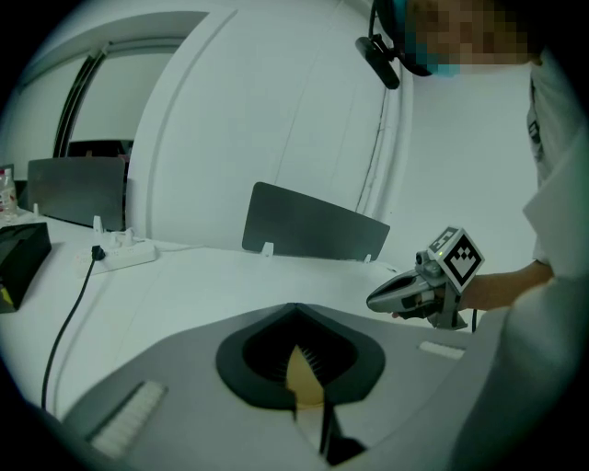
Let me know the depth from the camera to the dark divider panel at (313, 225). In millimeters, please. 539 mm.
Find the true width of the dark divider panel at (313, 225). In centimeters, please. 24.1 cm.
